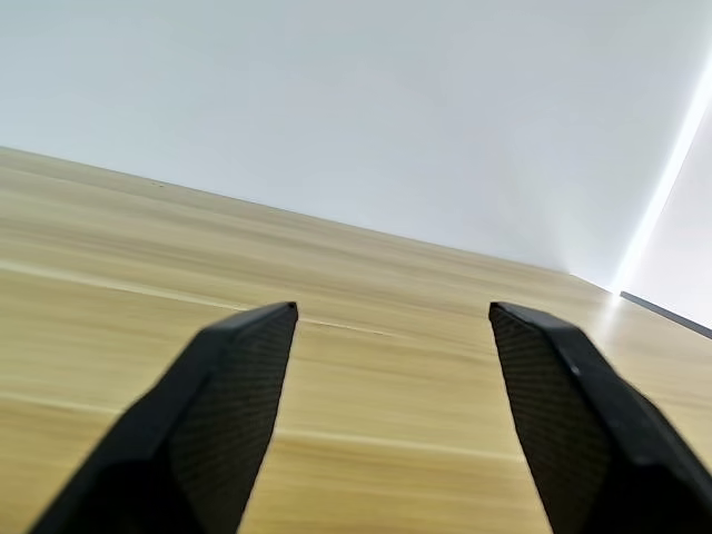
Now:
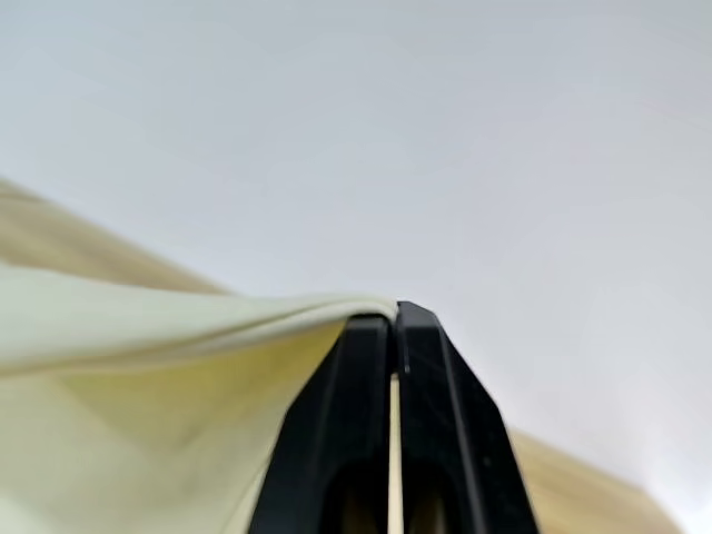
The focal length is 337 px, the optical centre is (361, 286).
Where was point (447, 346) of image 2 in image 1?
on the gripper
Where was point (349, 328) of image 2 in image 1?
on the gripper
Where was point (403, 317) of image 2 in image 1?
on the gripper
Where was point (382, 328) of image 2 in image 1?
on the gripper
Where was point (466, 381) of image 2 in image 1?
on the gripper
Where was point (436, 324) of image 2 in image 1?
on the gripper
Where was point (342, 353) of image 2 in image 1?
on the gripper
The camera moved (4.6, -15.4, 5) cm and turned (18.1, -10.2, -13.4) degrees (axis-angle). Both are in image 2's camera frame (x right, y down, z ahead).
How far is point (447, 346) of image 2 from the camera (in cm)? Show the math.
Match in image 1: it moves with the camera, so can't triangulate
Estimated depth ≈ 7.2 cm
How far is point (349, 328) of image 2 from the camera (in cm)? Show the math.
Match in image 1: it moves with the camera, so can't triangulate
Estimated depth ≈ 7.8 cm
